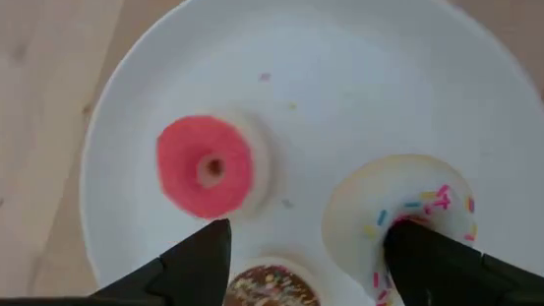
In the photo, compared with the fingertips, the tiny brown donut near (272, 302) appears lower.
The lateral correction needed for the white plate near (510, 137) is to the right.
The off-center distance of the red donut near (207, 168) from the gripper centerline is 4.0 cm left.
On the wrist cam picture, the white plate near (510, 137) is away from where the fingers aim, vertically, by 2.6 cm up.
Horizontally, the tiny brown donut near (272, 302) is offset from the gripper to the left.
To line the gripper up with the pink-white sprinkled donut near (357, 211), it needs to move 2.0 cm right.
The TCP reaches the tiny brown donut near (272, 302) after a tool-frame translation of 1.2 cm left, 5.3 cm down and 2.0 cm forward.
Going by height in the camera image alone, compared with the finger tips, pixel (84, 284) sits lower.
